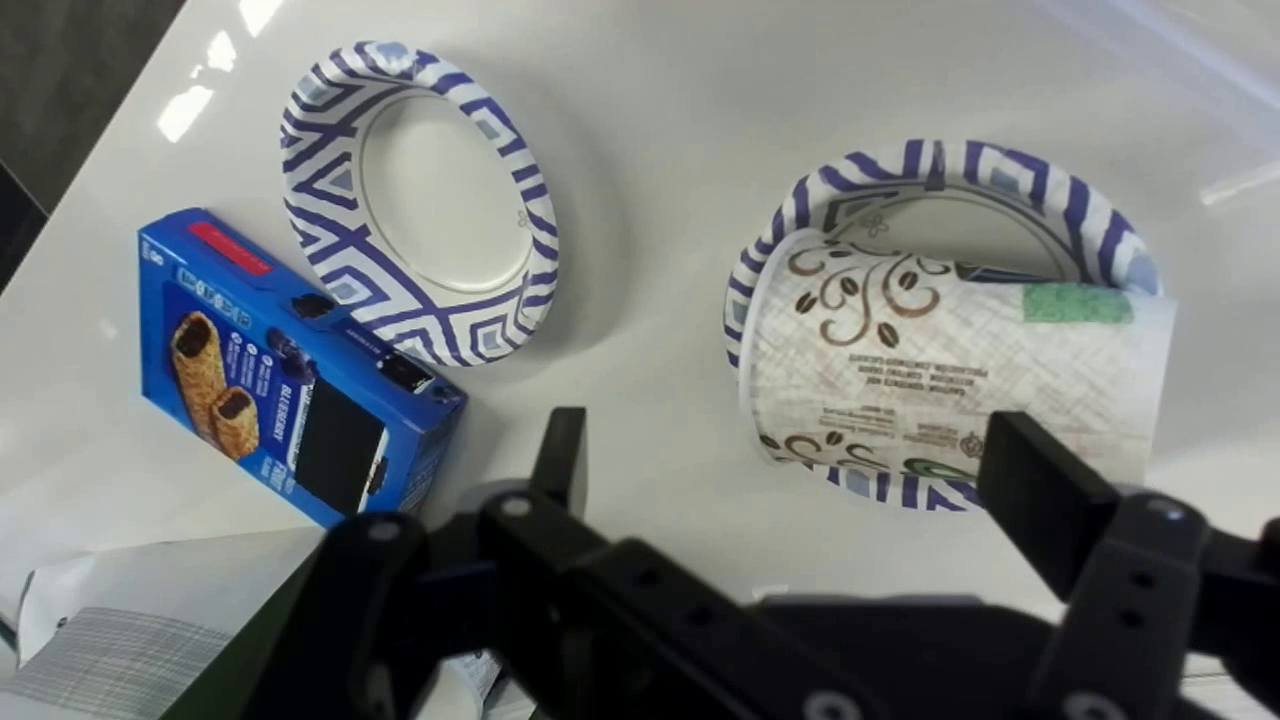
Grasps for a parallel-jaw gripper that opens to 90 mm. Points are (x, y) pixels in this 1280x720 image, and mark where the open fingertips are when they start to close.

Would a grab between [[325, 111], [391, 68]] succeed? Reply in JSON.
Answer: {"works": false, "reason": "too_narrow"}

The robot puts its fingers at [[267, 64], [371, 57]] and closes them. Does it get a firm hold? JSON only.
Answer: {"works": false, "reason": "finger_hits_object"}

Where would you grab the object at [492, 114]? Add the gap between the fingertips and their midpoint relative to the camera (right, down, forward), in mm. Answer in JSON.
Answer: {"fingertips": [[341, 28], [399, 126]], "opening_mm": 47, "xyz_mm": [-125, -130, 334]}

